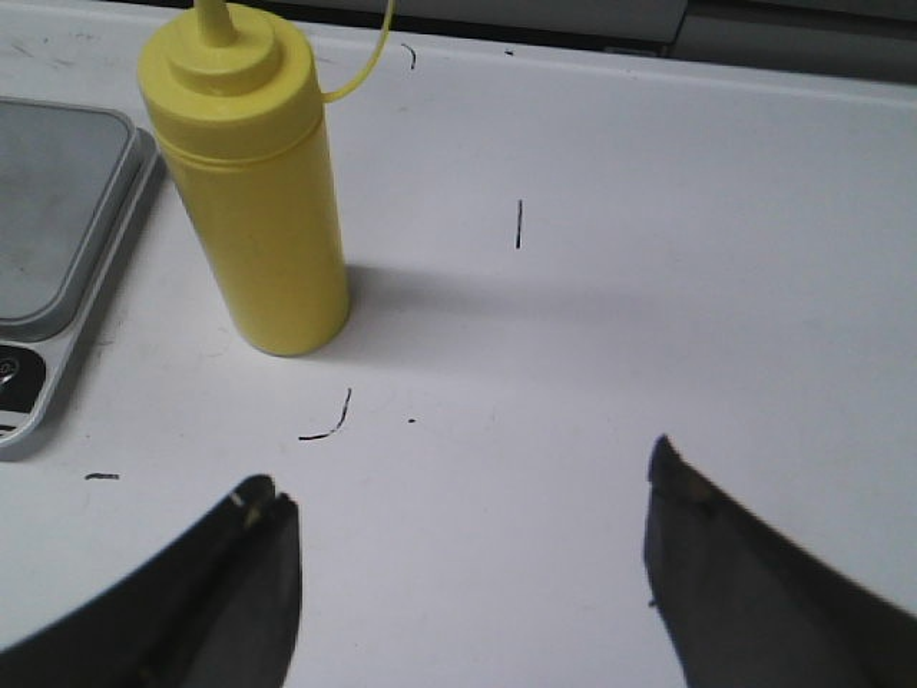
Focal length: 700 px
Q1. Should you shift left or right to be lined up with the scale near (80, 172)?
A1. left

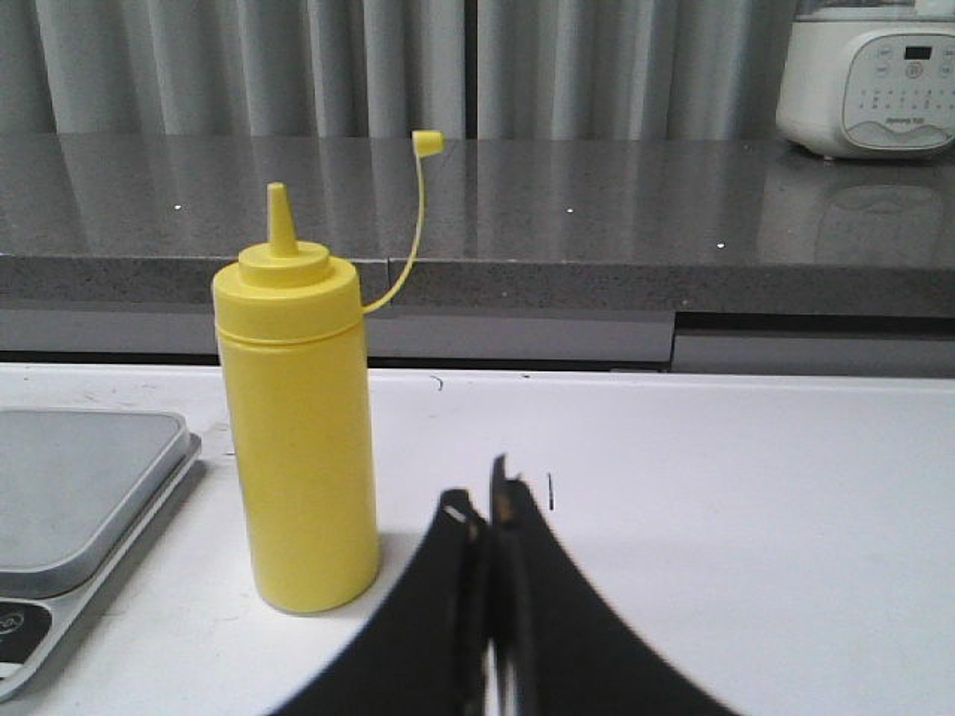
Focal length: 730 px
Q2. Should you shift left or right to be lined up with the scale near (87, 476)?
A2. left

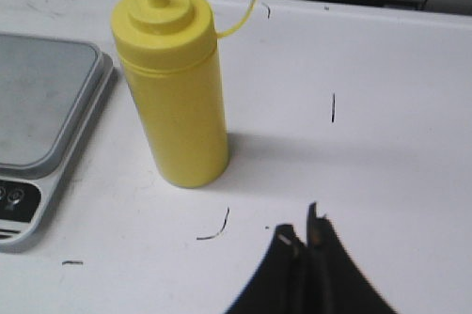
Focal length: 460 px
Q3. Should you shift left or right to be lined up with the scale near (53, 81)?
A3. left

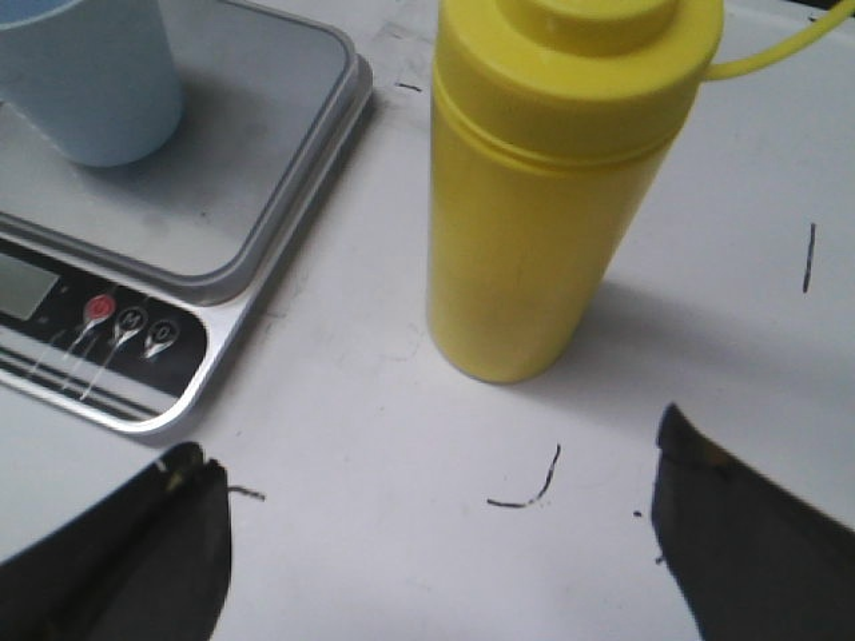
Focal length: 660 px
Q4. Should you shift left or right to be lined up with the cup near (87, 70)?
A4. left

